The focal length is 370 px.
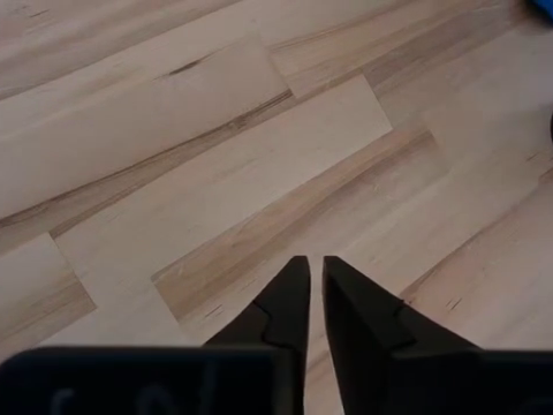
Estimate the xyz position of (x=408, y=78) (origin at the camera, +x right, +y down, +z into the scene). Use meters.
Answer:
(0.089, -0.087, 0.251)

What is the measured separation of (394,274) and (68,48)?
0.231m

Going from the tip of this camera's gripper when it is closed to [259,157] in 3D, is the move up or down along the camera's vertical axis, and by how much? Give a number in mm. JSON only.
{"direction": "up", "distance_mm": 50}

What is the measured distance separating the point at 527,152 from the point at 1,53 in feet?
1.118

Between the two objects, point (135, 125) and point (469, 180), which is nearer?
point (135, 125)

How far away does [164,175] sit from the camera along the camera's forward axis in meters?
0.207

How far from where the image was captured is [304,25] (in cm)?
23.2

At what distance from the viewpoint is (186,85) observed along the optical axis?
21.1 centimetres

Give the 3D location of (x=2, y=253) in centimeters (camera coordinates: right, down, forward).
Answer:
(-13.6, 2.3, 18.6)

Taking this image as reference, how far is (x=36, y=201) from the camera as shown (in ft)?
0.623

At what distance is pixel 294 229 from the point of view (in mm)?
226

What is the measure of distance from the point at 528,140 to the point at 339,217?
0.168 m

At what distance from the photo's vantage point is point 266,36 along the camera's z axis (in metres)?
0.225

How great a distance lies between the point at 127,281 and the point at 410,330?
6.82 inches

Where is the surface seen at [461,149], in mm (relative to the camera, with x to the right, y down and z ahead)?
(131, -41, 261)

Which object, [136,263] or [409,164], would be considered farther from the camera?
[409,164]

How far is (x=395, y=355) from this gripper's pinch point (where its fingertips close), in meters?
0.054

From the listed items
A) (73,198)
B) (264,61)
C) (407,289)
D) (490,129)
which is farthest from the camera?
(490,129)

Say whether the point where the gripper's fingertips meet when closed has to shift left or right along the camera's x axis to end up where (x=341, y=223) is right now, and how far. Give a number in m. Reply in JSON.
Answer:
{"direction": "right", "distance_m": 0.029}

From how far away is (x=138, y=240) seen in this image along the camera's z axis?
0.665ft

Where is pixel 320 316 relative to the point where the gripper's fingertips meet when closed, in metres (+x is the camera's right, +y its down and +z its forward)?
(0.016, 0.047, 0.121)

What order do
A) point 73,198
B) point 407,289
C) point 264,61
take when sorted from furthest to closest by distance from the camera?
point 407,289
point 264,61
point 73,198

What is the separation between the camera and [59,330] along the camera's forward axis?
0.630ft

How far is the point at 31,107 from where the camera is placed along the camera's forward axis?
19.1 centimetres

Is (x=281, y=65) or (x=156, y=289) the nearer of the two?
(x=156, y=289)

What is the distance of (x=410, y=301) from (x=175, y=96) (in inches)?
7.72

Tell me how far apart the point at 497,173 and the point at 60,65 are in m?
0.287
